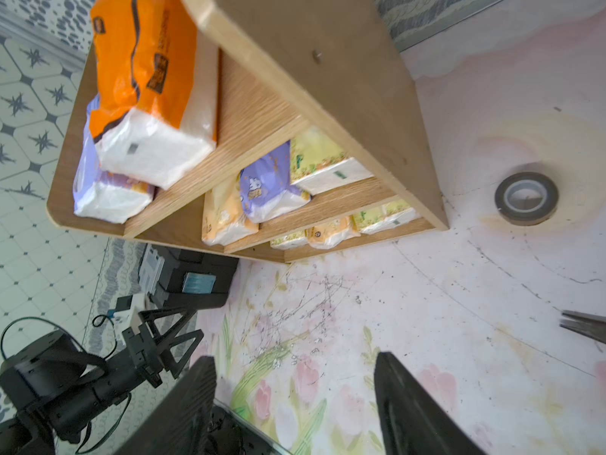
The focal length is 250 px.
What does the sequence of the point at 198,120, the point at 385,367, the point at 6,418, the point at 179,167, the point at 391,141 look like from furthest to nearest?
the point at 6,418
the point at 391,141
the point at 179,167
the point at 198,120
the point at 385,367

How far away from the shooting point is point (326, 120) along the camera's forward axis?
5.83 inches

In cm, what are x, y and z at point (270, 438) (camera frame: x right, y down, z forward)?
(-6.4, 38.7, 50.7)

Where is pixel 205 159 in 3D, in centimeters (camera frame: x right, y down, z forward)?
(-8.3, -5.4, 20.9)

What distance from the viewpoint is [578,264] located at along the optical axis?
29.3 cm

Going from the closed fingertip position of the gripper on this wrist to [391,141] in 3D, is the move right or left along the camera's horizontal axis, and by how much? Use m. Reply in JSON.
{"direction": "right", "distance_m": 0.086}

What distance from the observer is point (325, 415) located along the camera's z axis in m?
0.45

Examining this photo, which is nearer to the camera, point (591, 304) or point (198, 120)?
point (198, 120)

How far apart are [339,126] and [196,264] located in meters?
0.53

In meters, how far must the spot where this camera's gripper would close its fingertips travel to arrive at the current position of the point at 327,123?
0.12

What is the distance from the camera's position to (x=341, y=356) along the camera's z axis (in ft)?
1.47

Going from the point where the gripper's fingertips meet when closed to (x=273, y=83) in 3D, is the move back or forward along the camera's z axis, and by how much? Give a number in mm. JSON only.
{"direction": "forward", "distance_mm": 25}

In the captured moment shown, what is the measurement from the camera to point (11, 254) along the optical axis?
51.2 centimetres

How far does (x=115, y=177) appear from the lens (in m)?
0.23

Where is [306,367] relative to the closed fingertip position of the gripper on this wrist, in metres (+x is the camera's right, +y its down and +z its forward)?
(0.009, 0.198, 0.393)

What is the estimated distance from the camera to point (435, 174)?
404 mm

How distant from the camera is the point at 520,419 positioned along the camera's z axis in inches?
11.75

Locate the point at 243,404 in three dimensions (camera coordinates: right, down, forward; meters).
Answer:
(-0.135, 0.369, 0.573)

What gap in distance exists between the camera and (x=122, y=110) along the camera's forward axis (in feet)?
0.56

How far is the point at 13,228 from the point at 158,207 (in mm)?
535

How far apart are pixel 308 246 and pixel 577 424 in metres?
0.39

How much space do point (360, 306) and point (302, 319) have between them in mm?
132

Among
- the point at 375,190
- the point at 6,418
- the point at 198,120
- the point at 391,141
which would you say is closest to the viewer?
the point at 198,120

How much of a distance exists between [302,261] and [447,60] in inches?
16.62

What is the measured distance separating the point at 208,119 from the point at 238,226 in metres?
0.18

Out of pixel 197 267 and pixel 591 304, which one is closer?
pixel 591 304

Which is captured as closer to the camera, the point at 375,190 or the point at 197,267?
the point at 375,190
